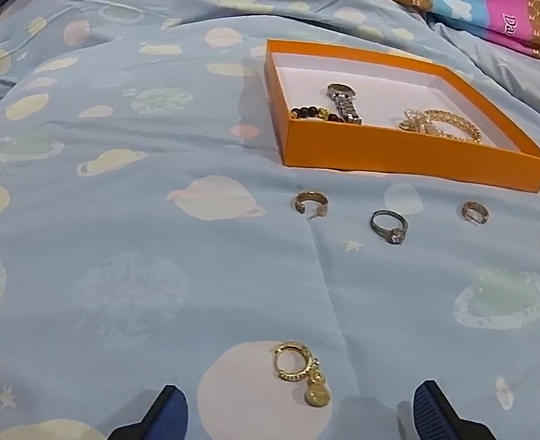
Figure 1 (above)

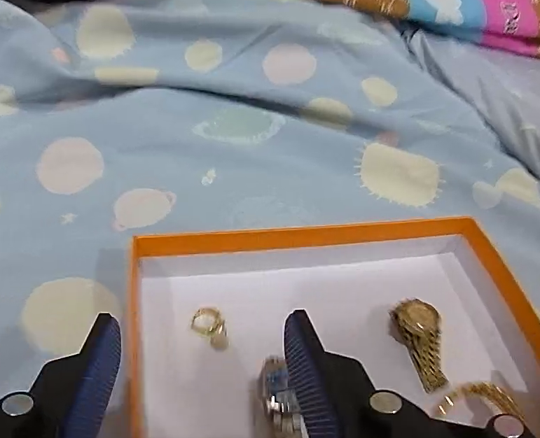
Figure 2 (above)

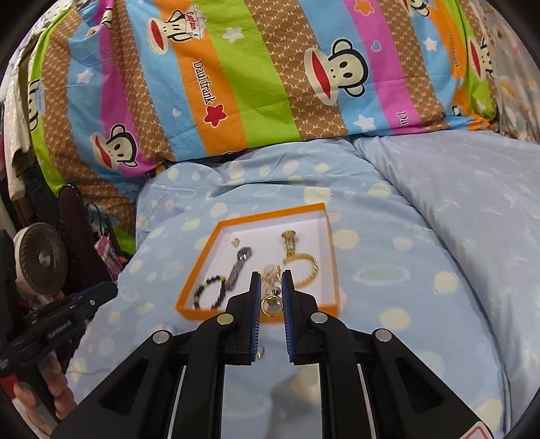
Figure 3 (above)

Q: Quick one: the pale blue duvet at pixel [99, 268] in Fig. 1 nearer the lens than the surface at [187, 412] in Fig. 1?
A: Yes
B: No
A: B
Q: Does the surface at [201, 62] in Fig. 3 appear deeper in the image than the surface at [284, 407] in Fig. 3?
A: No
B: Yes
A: B
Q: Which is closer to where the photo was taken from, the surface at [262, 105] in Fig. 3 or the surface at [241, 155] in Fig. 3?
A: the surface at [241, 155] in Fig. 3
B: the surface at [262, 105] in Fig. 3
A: B
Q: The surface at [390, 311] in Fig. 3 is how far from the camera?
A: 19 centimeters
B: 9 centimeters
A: A
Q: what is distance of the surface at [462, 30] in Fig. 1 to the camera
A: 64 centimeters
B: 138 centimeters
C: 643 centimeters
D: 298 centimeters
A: A
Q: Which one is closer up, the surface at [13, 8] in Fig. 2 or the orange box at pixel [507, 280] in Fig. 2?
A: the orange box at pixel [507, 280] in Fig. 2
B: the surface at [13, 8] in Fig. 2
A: A
